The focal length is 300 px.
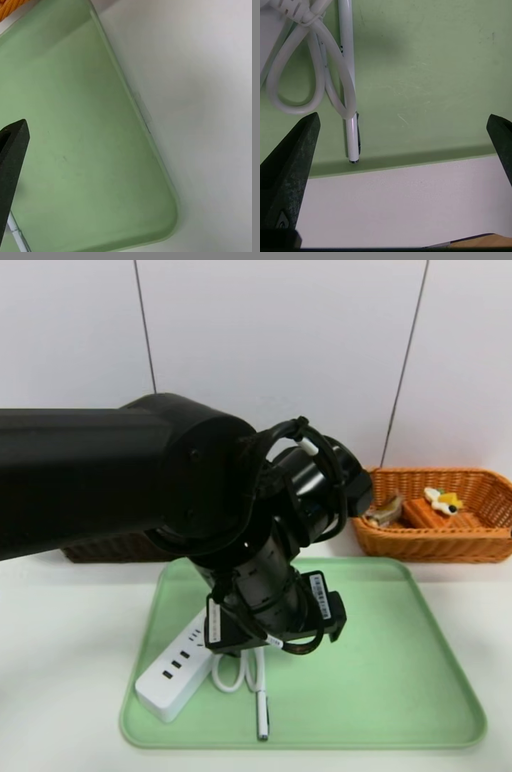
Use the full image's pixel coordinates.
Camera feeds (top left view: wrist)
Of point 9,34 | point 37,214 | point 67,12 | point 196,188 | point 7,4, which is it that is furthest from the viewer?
point 37,214

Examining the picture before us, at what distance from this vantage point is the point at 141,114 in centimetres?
29.3

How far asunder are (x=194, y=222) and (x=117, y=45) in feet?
0.607

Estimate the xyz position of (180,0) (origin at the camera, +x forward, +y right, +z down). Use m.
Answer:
(0.265, 0.046, -0.107)

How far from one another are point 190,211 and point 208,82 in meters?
0.121

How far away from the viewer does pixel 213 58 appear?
0.853 ft

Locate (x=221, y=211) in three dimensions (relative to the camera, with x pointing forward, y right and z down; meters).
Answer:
(0.274, 0.087, 0.078)

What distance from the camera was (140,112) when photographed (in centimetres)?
29.4

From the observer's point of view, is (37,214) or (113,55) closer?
(113,55)

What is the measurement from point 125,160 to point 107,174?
0.090 ft

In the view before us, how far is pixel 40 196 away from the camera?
361 mm

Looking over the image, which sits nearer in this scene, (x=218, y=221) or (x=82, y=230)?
(x=218, y=221)

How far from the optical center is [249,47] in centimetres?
24.8

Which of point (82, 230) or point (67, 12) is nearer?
point (67, 12)

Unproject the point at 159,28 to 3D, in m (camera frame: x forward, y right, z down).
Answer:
(0.276, 0.029, -0.087)

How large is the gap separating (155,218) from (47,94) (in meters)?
0.177

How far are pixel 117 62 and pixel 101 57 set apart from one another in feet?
0.062

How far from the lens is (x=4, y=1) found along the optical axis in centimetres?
23.2

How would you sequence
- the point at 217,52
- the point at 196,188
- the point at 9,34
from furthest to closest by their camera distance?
the point at 9,34, the point at 196,188, the point at 217,52

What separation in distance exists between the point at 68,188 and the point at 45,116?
0.281ft

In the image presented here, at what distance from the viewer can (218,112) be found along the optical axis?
264 millimetres

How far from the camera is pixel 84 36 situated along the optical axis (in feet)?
1.005

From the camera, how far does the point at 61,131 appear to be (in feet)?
1.095
